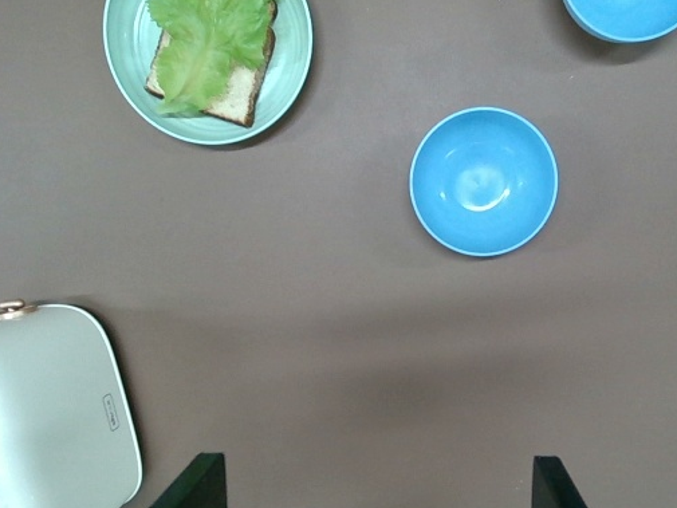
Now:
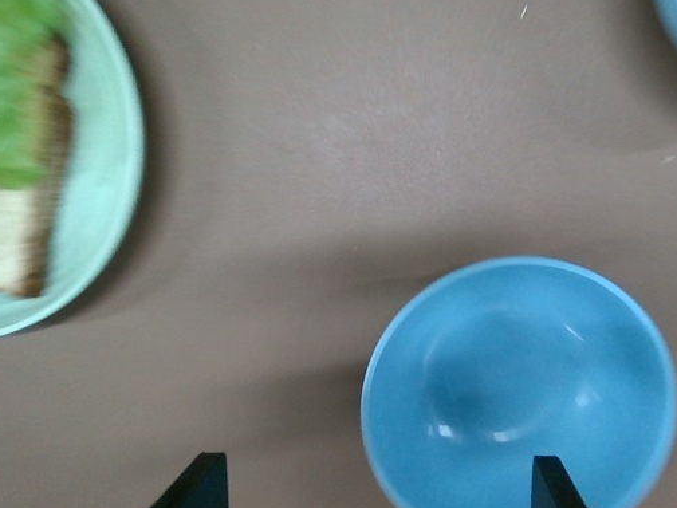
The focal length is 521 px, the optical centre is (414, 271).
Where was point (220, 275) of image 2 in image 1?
[338, 124]
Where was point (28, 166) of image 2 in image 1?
[261, 58]
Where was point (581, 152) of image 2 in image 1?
[526, 70]
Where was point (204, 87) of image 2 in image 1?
[338, 27]
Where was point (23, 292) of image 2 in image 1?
[244, 124]
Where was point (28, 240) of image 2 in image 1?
[250, 96]
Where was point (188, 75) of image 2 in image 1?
[331, 21]
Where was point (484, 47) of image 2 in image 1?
[479, 14]
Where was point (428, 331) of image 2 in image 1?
[442, 153]
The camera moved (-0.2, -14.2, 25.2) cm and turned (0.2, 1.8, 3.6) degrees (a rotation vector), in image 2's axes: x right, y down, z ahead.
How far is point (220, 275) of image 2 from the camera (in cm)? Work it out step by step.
Match in image 1: (338, 124)
Lens distortion: small
With the camera's turn undone = (338, 124) rotated by (-0.2, -1.8, -3.6) degrees = (312, 131)
Disparity in y = 131 - 275 = -144 px
Pixels from centre = 131 - 271 = -140 px
Depth = (focal length * move down - pixels from centre * move ahead) / disparity = (521 * (-14.2) - (-140) * 25.2) / (-144) = (-7398.2 - (-3528)) / (-144) = -3870.2 / (-144) = 26.9 cm
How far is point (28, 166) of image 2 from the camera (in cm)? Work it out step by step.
Match in image 1: (261, 58)
Lens distortion: small
With the camera's turn undone = (261, 58) rotated by (-0.2, -1.8, -3.6) degrees = (230, 69)
Disparity in x = 230 - 28 = 202 px
Pixels from centre = 230 - 414 = -184 px
Depth = (focal length * move right - pixels from centre * move ahead) / disparity = (521 * (-0.2) - (-184) * 25.2) / 202 = (-104.2 - (-4636.8)) / 202 = 4532.6 / 202 = 22.4 cm
